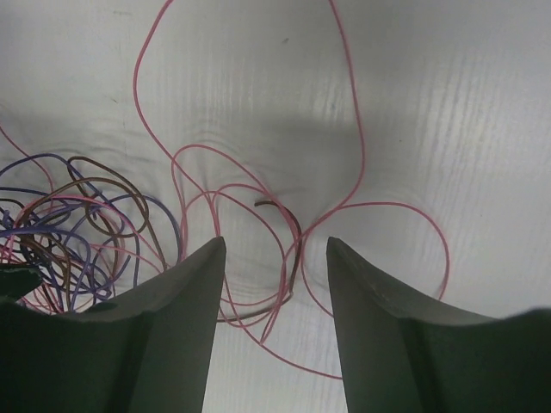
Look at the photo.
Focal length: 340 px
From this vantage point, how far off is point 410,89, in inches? 6.0 in
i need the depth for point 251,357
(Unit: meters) 0.225 m
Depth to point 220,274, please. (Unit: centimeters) 13.4 cm
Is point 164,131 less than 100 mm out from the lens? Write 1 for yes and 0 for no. 0
